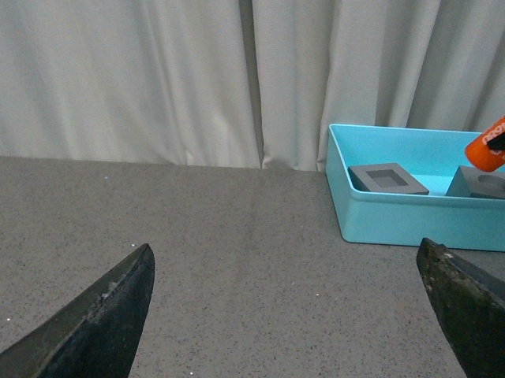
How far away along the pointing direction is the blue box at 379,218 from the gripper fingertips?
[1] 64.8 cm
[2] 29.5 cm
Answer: 2
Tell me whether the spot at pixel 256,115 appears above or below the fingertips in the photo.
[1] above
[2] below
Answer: 1
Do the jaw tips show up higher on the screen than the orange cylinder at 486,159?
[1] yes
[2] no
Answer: 2
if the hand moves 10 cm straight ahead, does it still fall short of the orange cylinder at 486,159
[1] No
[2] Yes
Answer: 2
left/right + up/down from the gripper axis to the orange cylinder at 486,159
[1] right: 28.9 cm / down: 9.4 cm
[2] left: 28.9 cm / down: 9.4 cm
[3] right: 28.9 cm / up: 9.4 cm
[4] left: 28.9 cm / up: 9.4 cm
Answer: 1
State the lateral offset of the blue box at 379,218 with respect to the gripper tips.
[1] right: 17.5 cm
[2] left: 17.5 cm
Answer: 1
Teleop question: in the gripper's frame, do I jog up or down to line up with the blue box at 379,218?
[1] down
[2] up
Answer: 1
